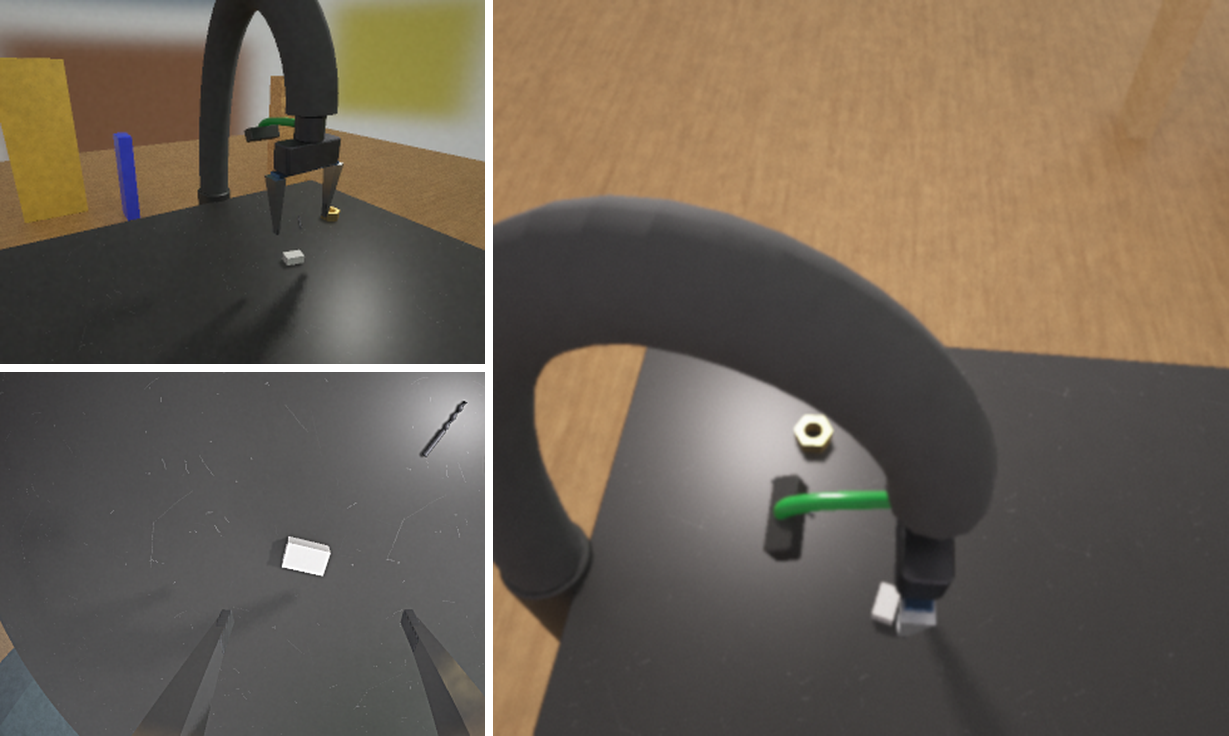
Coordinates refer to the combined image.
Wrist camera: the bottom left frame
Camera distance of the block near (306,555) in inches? Looks like 8.2 inches.
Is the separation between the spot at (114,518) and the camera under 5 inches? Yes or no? no
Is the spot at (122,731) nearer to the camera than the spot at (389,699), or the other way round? The spot at (389,699) is nearer the lens.
